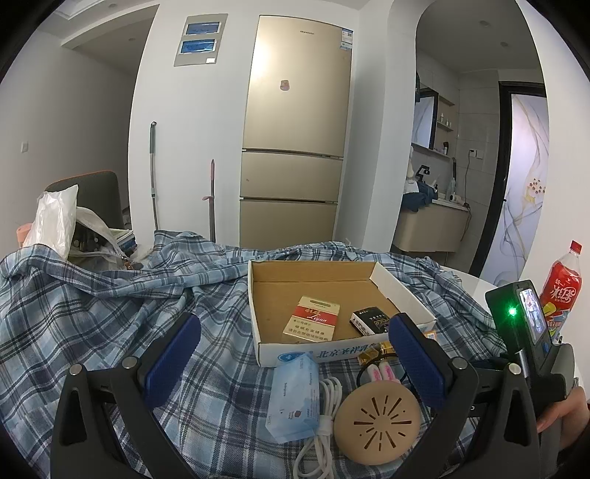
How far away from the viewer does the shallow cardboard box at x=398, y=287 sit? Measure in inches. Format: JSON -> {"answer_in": 13.7}
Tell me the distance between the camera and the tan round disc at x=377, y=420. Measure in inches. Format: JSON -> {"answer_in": 5.5}
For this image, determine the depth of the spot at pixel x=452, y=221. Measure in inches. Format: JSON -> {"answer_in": 58.2}
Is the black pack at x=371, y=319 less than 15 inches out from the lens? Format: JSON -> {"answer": true}
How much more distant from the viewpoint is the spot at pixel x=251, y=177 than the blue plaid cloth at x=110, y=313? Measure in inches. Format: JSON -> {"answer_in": 33.8}
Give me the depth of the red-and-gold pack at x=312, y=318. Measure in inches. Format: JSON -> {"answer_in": 10.7}
